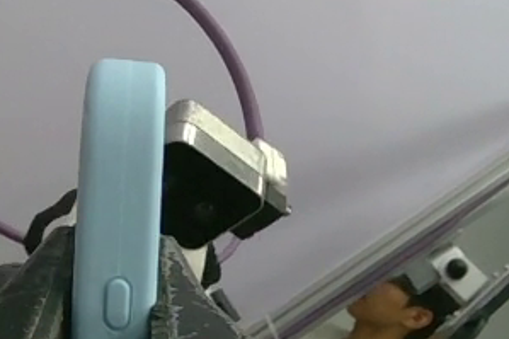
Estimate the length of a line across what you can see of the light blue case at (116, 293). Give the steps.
Actual size ≈ 1.2 cm
Endpoints: (72, 292), (155, 295)
Size in the image = √((155 − 72)² + (295 − 292)²) = 83 px
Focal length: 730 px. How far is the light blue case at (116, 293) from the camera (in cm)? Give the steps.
Depth = focal length × actual size ÷ size in the image = 730 × 1.2 ÷ 83 = 10.6 cm
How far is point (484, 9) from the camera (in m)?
0.81
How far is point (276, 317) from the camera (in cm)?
83.4
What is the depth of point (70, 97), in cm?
78.3
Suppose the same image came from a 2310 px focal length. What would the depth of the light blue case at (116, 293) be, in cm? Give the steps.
Depth = focal length × actual size ÷ size in the image = 2310 × 1.2 ÷ 83 = 33.4 cm
